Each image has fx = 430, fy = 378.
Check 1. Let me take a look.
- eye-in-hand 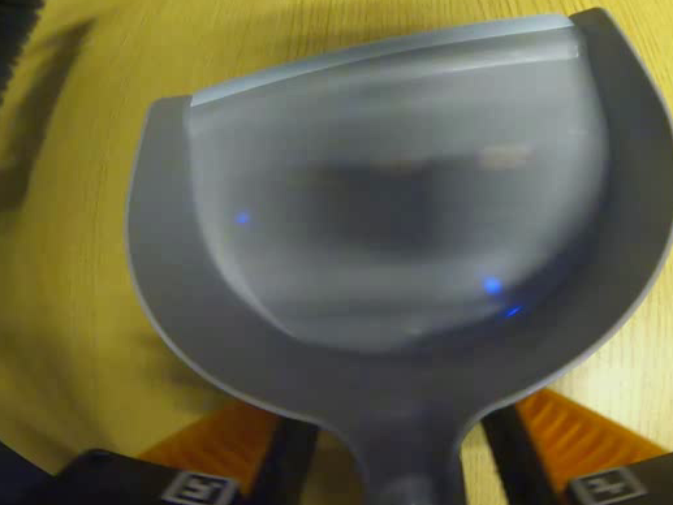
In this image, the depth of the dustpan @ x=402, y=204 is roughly 15 cm.
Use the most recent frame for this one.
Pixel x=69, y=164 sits 22 cm from the camera.
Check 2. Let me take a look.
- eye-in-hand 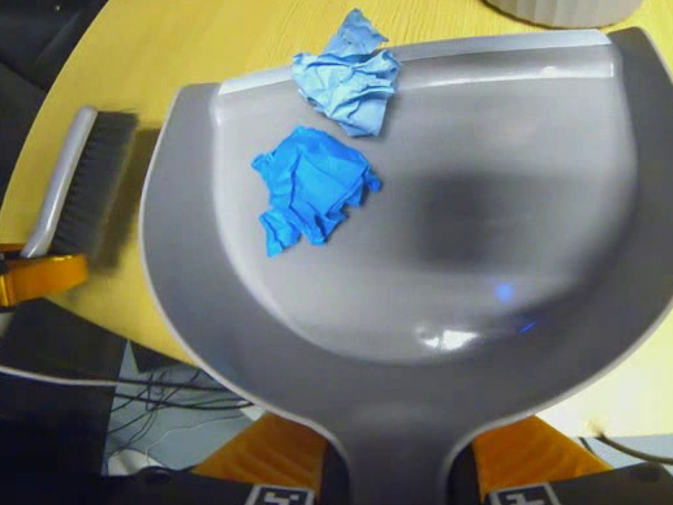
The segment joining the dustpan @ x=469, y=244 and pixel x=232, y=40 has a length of 31 cm.
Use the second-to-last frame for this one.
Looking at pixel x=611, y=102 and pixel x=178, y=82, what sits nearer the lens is pixel x=611, y=102.
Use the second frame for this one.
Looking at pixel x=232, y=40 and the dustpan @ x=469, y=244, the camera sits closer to the dustpan @ x=469, y=244.
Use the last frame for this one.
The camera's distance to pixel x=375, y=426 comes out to 11 cm.
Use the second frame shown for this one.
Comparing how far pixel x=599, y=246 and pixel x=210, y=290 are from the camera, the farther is pixel x=210, y=290.
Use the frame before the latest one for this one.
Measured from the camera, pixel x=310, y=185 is 16 cm away.
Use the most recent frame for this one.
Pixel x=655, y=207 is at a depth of 11 cm.
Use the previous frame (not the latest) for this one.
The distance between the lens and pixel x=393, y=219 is 15 cm.
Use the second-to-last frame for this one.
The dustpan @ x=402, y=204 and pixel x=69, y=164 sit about 22 cm from each other.
